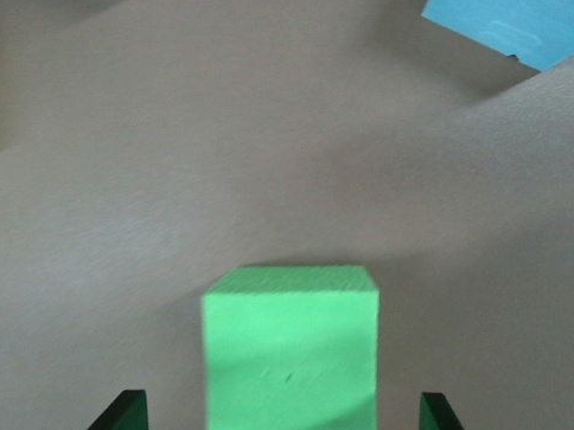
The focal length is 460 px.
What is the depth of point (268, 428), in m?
0.16
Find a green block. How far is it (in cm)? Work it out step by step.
Pixel: (291, 364)
Endpoints: (205, 364), (376, 364)
Span in the image = 376 - 205 = 171 px
Actual span ≈ 5.9 cm
Distance from the camera = focal length · actual span / span in the image = 460 · 5.9 / 171 = 15.9 cm
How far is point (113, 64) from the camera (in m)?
0.21
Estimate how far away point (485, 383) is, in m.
0.22
